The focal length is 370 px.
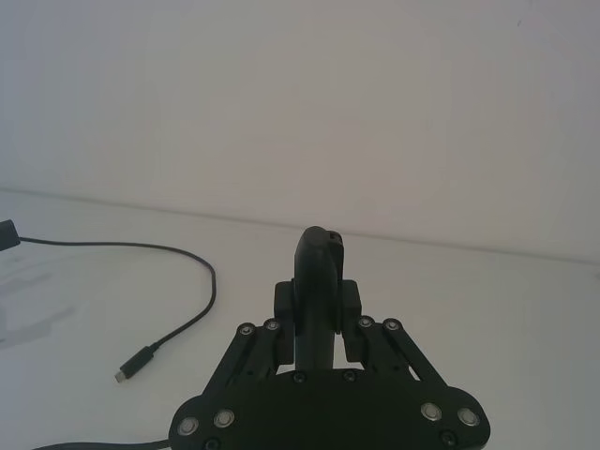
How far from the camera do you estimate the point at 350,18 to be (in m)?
0.440

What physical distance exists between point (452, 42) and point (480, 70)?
4.8 cm

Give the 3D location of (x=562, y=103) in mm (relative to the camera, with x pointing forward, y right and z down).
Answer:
(436, 311, -145)

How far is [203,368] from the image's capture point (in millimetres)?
287

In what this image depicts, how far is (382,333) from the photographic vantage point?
0.469ft

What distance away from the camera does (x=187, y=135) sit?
1.845 ft

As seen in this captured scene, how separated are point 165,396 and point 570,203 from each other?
0.529 meters

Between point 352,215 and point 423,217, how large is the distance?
0.342ft

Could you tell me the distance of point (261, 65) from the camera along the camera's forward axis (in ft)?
1.603

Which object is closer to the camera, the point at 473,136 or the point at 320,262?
the point at 320,262

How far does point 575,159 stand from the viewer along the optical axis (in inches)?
18.11

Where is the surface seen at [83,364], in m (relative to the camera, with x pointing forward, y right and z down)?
(0.296, -0.177, 0.113)

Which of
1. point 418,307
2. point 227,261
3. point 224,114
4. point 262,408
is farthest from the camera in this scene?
point 224,114

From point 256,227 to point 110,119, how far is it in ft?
0.972

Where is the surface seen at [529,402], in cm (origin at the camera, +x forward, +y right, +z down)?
(27.5, 17.2, 13.4)

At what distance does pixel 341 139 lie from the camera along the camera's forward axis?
1.680ft

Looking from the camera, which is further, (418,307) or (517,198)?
(517,198)

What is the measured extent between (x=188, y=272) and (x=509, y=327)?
0.341 metres

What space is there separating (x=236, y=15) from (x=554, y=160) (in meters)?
0.446

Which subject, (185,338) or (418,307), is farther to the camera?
(418,307)

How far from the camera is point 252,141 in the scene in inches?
21.35

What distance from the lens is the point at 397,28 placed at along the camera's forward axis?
0.435 m

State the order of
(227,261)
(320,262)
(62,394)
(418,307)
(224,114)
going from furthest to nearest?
(224,114), (227,261), (418,307), (62,394), (320,262)
